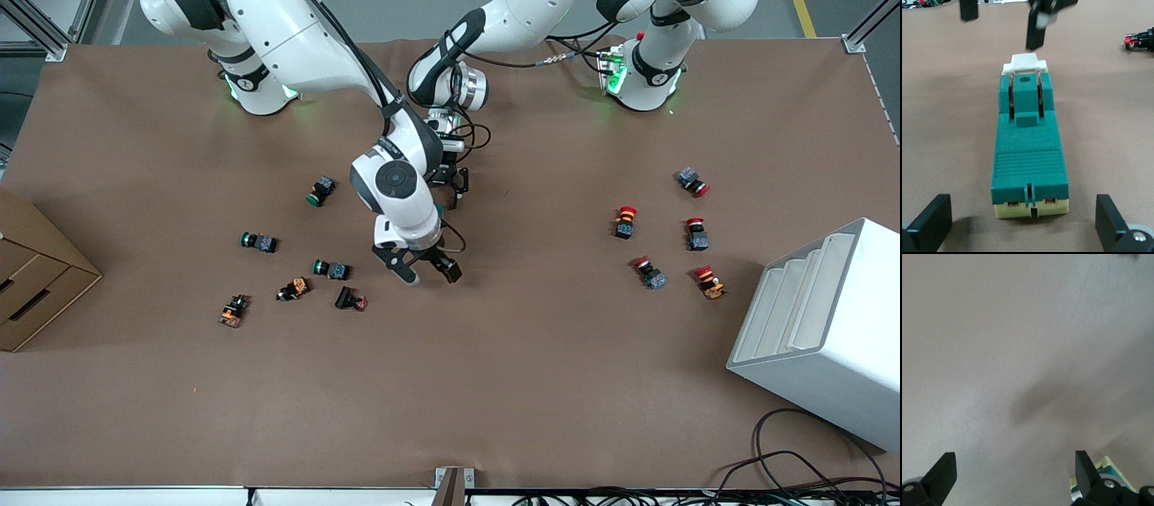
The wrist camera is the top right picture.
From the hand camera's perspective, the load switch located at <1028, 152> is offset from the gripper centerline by 40 millimeters up.
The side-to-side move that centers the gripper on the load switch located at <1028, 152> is 3 millimeters to the right.
